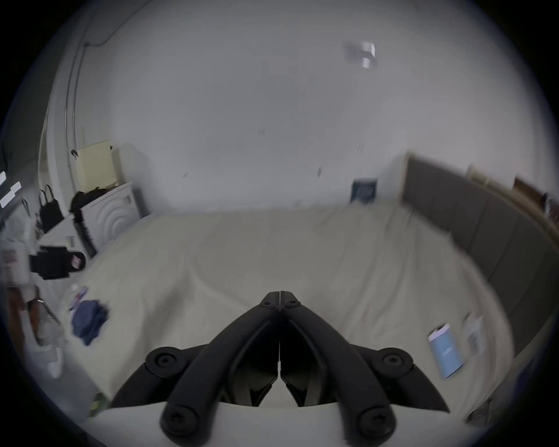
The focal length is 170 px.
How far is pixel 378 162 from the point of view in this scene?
90.9 cm

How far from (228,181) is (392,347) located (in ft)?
3.917

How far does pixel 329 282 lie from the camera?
0.476 metres

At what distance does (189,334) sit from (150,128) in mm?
1489

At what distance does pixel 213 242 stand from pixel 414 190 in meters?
1.135

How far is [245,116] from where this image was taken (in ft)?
2.888

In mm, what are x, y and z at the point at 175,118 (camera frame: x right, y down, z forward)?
(-763, -774, 900)

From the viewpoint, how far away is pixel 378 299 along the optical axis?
1.269 ft

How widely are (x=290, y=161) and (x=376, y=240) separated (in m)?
0.680

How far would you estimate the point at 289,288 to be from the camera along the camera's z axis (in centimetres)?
47.4

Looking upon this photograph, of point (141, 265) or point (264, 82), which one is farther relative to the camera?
point (264, 82)

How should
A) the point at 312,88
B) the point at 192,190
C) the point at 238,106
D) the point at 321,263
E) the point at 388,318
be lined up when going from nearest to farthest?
the point at 388,318 → the point at 321,263 → the point at 312,88 → the point at 238,106 → the point at 192,190

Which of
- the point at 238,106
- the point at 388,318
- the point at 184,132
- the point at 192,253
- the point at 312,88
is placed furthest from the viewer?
the point at 184,132

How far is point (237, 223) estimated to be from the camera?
0.878 m

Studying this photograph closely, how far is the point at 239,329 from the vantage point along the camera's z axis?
6.7 cm

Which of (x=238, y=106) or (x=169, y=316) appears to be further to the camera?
(x=238, y=106)

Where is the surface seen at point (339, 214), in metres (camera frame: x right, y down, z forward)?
(0.327, -0.048, 0.861)

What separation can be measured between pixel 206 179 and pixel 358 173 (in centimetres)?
105.1

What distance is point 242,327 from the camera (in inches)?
2.71

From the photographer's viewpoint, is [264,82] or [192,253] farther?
[264,82]

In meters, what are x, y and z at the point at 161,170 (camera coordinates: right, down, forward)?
(-0.977, -0.446, 1.099)

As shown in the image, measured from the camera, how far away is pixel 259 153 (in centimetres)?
98.2

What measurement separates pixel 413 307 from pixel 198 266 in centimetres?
74.6
